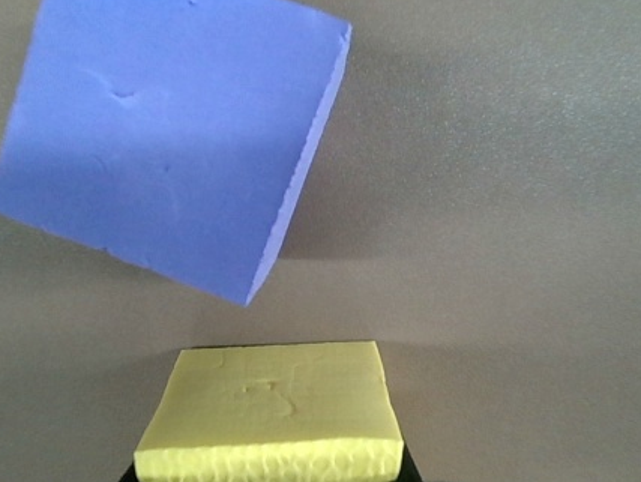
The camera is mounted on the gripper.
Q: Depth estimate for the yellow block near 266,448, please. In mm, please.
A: Its depth is about 124 mm.
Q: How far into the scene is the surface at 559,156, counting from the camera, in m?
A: Roughly 0.174 m.
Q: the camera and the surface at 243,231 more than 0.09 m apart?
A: Yep
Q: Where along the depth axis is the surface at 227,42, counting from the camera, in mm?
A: Roughly 112 mm from the viewpoint.
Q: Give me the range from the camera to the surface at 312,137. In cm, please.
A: Estimated at 13.1 cm.
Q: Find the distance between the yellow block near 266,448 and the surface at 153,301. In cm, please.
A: It's about 7.5 cm.
